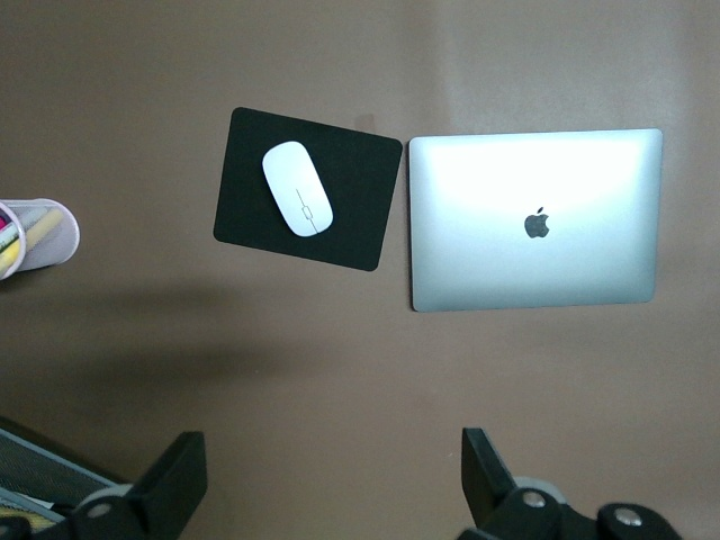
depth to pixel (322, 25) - 50 cm
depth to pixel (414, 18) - 50 cm
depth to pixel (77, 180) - 52 cm
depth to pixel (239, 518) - 59 cm
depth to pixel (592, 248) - 53 cm
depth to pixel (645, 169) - 52 cm
